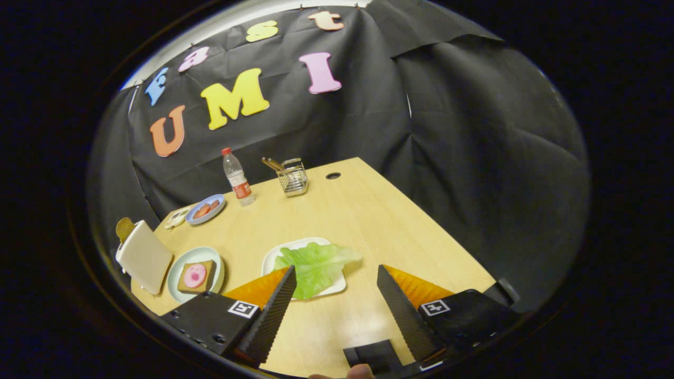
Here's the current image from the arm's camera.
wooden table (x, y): <368, 221>
